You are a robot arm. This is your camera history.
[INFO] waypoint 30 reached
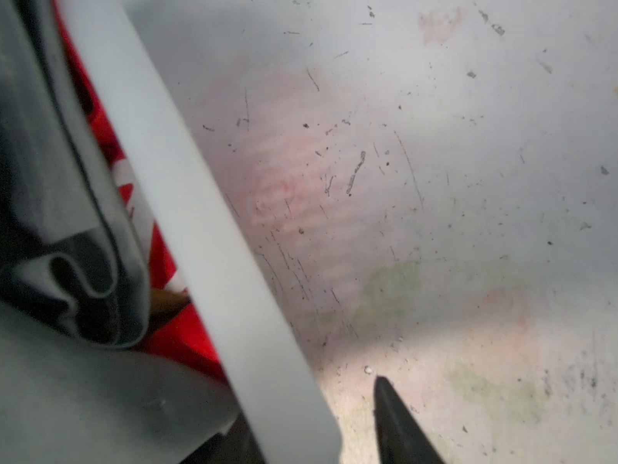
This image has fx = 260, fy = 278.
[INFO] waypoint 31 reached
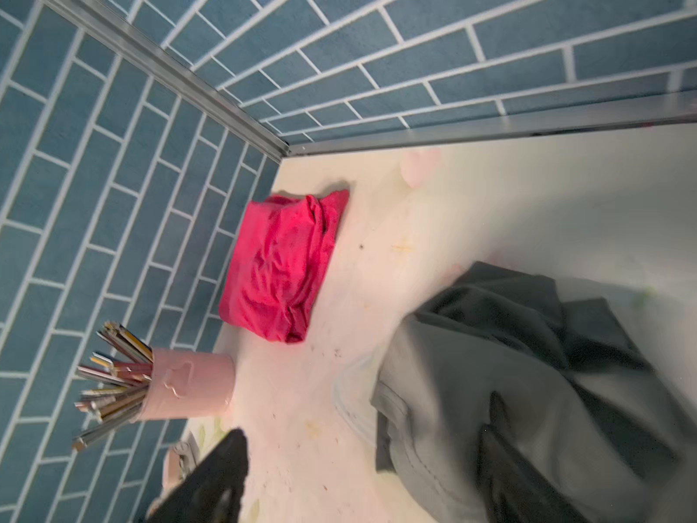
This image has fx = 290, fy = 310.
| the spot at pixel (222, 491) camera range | 0.075 m |
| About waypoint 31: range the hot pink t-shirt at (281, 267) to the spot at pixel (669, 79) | 0.403 m |
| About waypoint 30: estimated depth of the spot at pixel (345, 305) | 0.158 m |
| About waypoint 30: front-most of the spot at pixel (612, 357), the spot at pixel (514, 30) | the spot at pixel (612, 357) |
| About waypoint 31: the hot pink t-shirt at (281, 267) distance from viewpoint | 0.404 m |
